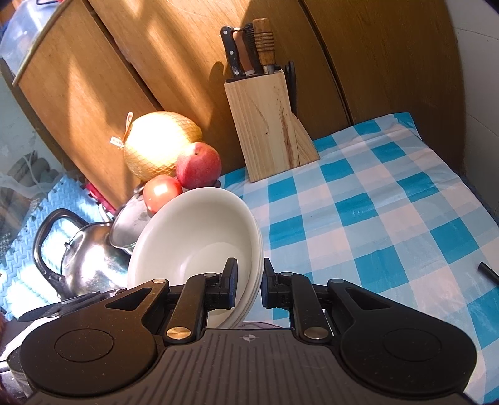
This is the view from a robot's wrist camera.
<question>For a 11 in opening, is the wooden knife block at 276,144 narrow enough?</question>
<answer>Yes</answer>
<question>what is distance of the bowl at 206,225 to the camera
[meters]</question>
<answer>0.175 m</answer>
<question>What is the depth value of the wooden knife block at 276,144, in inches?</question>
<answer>17.6 in</answer>
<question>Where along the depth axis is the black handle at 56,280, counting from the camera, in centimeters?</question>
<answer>38.3 cm</answer>
